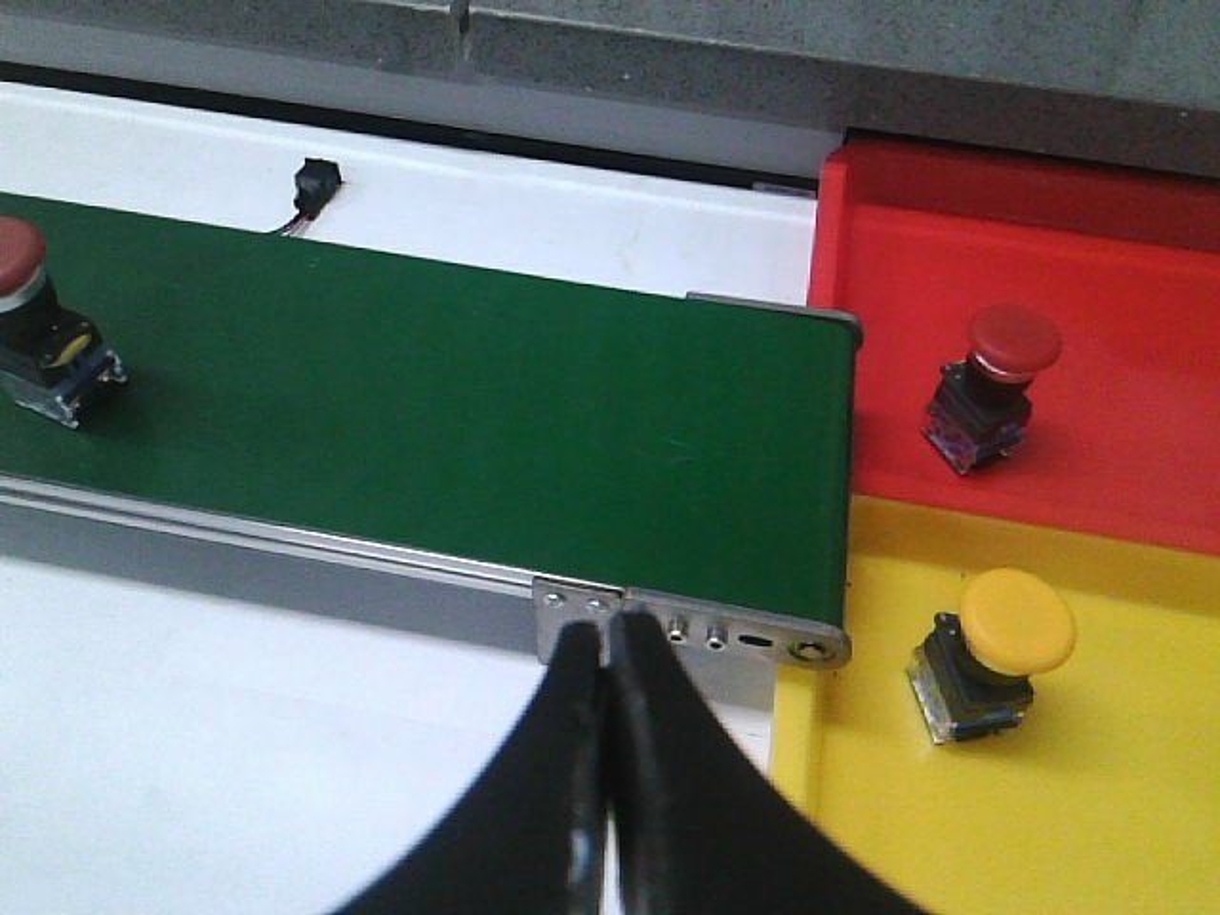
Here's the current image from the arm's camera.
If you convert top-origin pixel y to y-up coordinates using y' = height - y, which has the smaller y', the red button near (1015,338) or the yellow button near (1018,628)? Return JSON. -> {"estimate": "the yellow button"}
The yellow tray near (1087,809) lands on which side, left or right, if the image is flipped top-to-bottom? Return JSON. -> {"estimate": "right"}
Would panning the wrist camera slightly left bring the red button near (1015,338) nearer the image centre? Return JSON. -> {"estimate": "no"}
